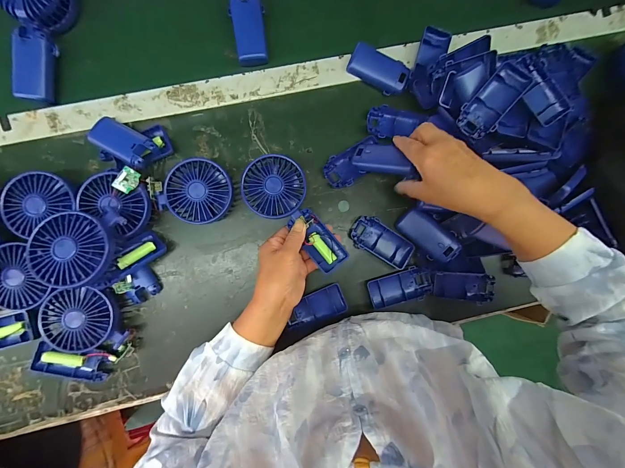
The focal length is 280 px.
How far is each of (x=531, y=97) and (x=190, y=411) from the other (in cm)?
57.4

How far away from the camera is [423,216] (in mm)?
416

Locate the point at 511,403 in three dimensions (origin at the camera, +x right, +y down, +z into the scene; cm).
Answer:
(14.5, 12.3, 20.7)

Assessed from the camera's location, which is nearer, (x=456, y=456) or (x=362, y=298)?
(x=456, y=456)

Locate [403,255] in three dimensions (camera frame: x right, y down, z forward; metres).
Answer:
(0.138, 0.033, 0.427)

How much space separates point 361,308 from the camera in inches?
16.84

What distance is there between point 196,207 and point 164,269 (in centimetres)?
11.4

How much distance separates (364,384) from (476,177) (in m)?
0.236

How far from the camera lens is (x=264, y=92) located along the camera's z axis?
41.6cm

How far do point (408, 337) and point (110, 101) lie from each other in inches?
19.64

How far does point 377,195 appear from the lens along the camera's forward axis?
43.5 centimetres

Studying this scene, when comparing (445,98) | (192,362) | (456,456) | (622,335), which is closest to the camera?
(456,456)

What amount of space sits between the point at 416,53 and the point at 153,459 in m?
0.607

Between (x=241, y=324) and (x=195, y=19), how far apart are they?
0.564 m

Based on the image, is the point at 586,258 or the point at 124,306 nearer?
the point at 586,258

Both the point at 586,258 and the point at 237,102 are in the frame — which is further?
the point at 237,102

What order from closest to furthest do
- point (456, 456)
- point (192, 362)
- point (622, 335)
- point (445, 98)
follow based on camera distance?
1. point (456, 456)
2. point (622, 335)
3. point (192, 362)
4. point (445, 98)

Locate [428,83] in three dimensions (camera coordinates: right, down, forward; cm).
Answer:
(16.2, -21.0, 39.7)

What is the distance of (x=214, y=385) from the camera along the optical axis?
0.332 metres

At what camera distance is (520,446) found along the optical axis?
18.0 cm

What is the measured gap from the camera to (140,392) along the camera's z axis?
420 mm

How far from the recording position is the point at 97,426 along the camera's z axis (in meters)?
0.620

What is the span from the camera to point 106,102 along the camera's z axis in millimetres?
401
